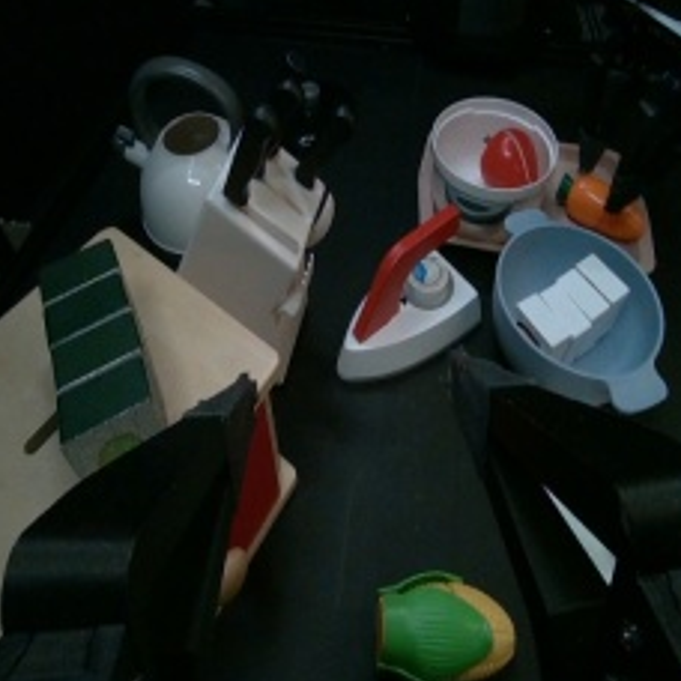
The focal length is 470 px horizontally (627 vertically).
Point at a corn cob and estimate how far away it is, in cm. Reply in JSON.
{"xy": [440, 631], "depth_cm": 24.3}
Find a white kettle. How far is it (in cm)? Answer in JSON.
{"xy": [174, 153], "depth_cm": 43.6}
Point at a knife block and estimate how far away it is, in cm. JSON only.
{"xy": [273, 213], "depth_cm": 29.4}
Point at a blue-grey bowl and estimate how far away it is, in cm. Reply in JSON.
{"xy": [625, 347], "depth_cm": 34.5}
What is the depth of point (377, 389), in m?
0.366
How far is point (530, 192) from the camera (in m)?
0.406
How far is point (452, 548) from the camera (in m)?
0.303
